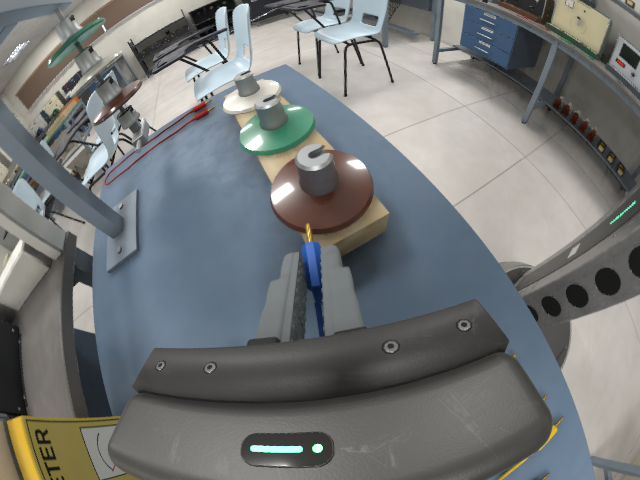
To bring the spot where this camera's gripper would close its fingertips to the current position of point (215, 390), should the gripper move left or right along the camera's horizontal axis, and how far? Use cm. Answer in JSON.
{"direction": "left", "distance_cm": 2.3}

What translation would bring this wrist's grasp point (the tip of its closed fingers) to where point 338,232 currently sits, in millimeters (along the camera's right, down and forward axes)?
(20, -21, 62)

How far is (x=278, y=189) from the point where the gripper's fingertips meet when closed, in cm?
11.1

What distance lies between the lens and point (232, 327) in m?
0.224

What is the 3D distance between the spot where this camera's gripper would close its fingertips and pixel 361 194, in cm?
9.7

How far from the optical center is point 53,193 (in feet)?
0.583

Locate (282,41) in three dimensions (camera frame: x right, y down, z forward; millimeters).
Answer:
(-519, -2749, 2534)

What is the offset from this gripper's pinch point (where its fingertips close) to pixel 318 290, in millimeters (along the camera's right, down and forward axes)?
(3, 16, -11)

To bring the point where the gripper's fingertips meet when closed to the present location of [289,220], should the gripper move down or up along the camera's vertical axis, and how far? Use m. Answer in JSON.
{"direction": "up", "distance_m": 0.032}

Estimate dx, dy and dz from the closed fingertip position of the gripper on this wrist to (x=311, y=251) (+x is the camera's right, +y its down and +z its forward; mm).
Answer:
(-1, -7, -2)

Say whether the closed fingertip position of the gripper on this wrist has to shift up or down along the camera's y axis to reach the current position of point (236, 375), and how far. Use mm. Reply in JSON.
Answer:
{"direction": "down", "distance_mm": 22}

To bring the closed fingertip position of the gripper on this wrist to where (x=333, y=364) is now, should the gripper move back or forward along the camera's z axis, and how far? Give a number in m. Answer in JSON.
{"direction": "back", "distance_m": 0.098}

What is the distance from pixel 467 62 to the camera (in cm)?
180.7

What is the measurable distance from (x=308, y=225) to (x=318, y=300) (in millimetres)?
52

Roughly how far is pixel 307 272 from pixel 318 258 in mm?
11

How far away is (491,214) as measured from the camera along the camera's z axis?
1.032m

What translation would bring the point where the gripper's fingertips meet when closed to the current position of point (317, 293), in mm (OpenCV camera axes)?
(3, 17, -11)

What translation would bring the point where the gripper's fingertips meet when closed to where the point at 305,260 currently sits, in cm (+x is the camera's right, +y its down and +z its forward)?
(-0.5, -0.2, -0.1)

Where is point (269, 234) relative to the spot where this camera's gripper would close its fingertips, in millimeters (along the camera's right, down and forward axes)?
(-52, -21, 114)
